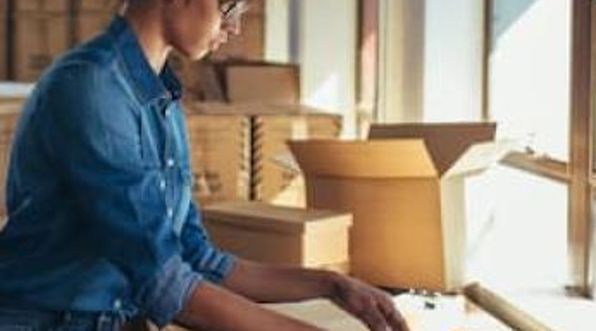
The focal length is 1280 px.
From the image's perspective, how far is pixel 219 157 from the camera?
3971 millimetres

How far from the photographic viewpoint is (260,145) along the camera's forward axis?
13.1 feet

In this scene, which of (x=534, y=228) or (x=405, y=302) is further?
(x=534, y=228)

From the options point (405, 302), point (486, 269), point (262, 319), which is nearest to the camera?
point (262, 319)

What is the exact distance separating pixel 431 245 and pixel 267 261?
353mm

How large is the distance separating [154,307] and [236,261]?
448 mm

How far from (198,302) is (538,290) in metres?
1.30

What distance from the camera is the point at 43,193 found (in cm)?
174

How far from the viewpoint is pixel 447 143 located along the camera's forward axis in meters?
2.62

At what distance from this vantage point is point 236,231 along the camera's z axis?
2.63m

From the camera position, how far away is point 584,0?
8.75 feet

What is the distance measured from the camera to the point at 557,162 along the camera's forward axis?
9.49 ft

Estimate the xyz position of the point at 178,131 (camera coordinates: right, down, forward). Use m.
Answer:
(-0.18, -0.05, 1.95)

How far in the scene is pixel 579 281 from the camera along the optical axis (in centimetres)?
280

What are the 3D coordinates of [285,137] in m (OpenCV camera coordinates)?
(-0.04, -0.09, 4.03)

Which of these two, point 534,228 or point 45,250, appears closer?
point 45,250

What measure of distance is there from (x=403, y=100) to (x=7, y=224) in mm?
1772

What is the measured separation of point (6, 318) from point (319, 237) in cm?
88

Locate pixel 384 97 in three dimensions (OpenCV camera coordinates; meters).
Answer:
(0.24, -0.19, 3.51)

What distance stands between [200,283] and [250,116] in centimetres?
231

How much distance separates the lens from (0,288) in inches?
70.1

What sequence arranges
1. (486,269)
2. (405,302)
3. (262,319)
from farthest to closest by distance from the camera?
(486,269)
(405,302)
(262,319)
